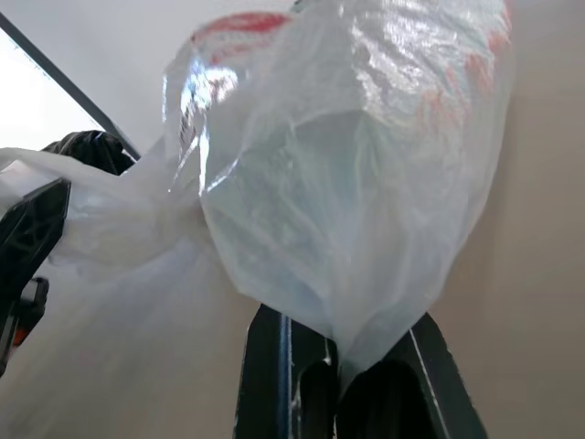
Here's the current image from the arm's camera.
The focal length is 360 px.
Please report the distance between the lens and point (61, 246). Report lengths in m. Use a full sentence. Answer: The distance from the camera to point (61, 246) is 0.199 m.
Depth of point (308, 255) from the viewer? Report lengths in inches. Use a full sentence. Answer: From the lens, point (308, 255) is about 2.7 in away.
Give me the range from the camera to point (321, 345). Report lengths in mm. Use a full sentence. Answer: The camera sees point (321, 345) at a depth of 61 mm.
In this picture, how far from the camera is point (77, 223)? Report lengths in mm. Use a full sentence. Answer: The distance from the camera to point (77, 223) is 201 mm.
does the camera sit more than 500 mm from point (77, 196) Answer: No.
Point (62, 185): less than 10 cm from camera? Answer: No.
